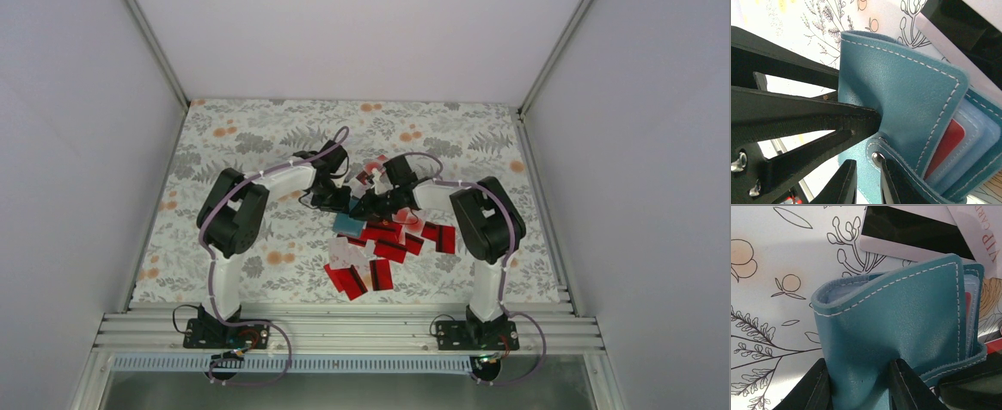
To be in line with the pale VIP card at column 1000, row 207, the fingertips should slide 0.06 meters right.
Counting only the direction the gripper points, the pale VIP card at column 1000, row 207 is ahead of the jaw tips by 0.04 meters.
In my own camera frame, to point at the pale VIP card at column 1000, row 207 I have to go up.
